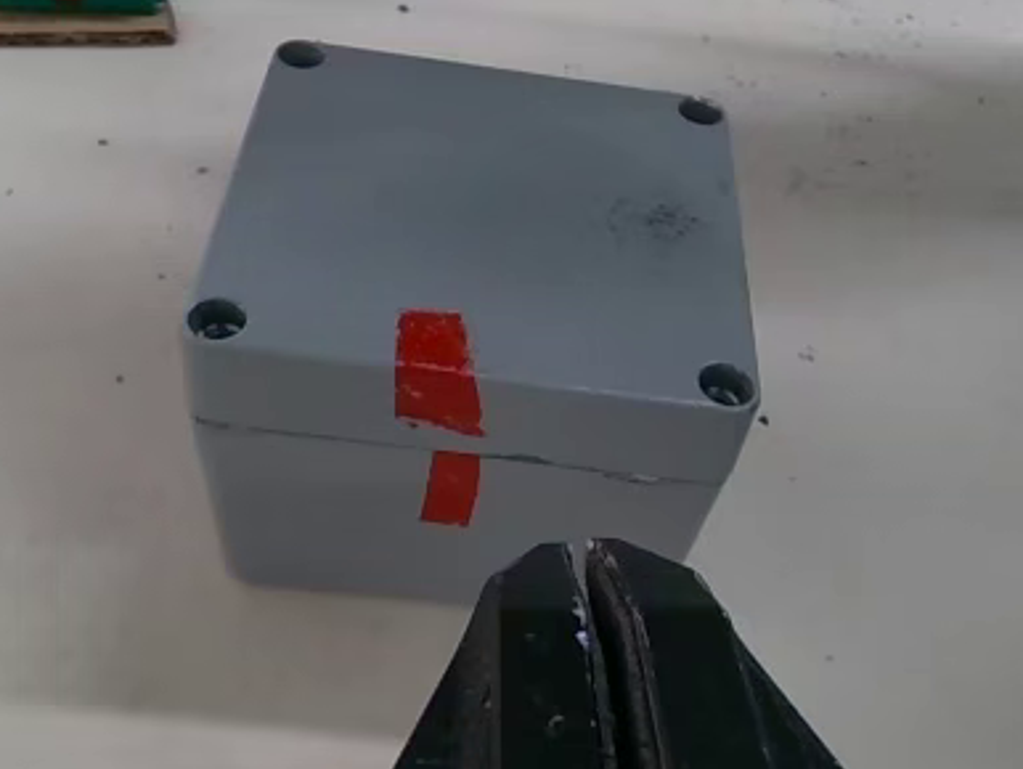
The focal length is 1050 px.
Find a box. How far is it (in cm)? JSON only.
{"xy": [470, 348], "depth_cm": 13.6}
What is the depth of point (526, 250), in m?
0.149
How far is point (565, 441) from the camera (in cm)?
14.1
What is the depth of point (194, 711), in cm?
15.7
